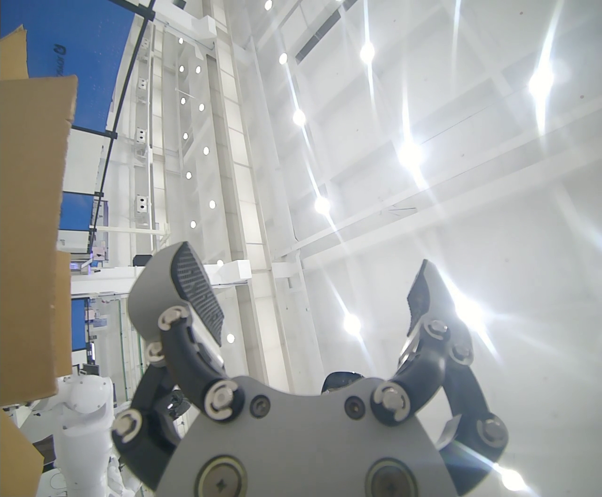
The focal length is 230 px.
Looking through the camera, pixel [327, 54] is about 4.4 metres away.
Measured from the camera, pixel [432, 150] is 3.5 metres away.
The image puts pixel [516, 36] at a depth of 2.7 metres.
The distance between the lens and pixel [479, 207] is 3.3 metres.
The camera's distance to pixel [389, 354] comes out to 4.1 metres.
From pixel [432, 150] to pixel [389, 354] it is 3.6 metres.
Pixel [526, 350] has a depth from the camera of 3.1 metres.
